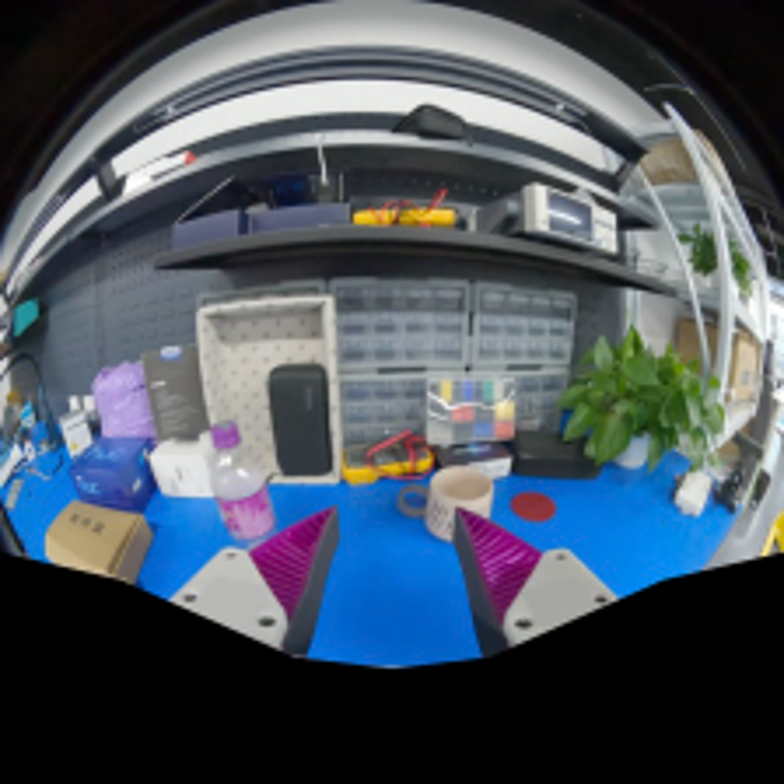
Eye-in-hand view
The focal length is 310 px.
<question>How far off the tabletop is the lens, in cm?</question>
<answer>35.0 cm</answer>
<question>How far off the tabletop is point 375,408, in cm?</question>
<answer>11.4 cm</answer>
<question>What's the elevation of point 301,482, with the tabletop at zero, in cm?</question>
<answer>0.0 cm</answer>
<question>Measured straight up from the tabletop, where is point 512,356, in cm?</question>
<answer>21.9 cm</answer>
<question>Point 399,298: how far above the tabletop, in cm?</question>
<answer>33.9 cm</answer>
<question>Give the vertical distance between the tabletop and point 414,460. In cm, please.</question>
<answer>4.2 cm</answer>
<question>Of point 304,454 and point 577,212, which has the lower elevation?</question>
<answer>Point 304,454</answer>
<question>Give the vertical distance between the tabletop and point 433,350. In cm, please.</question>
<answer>23.5 cm</answer>
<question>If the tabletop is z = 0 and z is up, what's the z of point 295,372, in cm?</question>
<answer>22.4 cm</answer>
